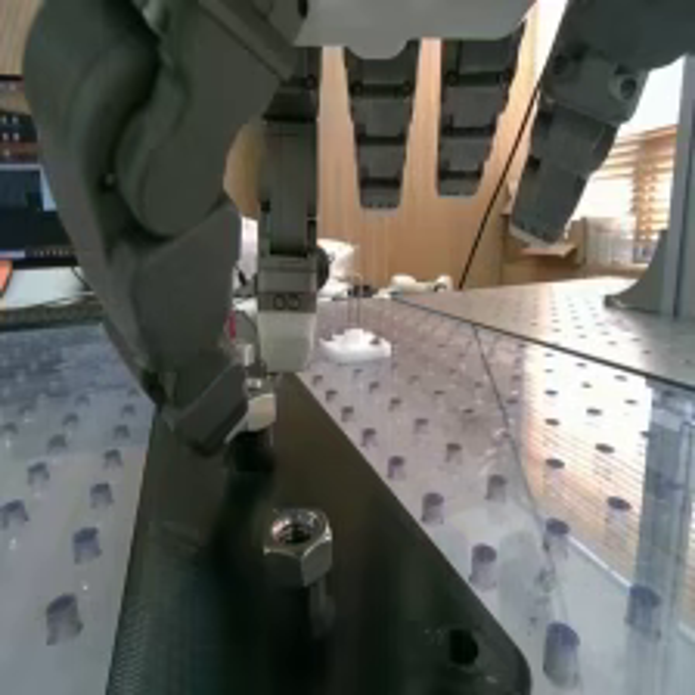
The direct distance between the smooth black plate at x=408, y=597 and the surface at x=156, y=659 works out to 4.9 cm.
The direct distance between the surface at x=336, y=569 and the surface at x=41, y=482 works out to 11.9 cm.
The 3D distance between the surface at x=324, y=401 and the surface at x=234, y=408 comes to 11.0 cm.
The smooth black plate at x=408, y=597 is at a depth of 8.8 cm.
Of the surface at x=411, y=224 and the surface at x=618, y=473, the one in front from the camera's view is the surface at x=618, y=473.
